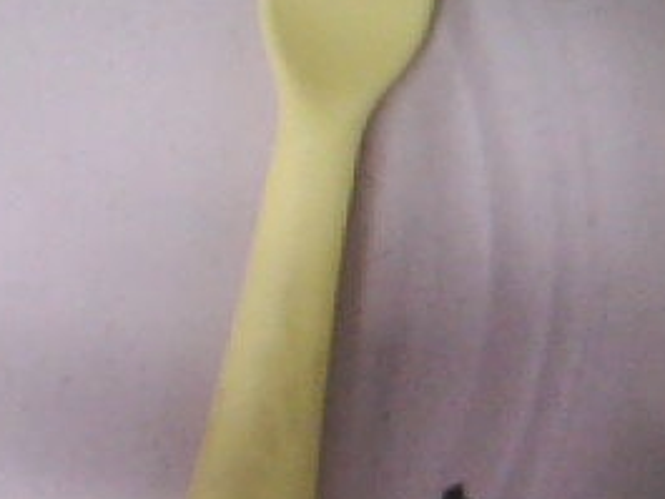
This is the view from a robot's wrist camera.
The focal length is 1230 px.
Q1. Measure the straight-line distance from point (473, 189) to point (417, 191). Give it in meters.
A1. 0.008 meters.

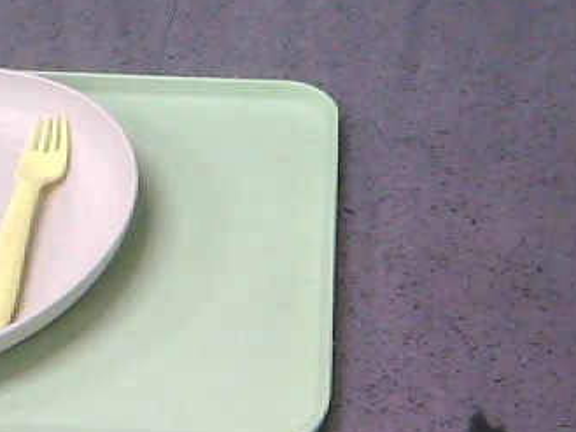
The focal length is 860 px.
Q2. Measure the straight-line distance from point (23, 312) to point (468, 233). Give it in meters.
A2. 0.218 meters.

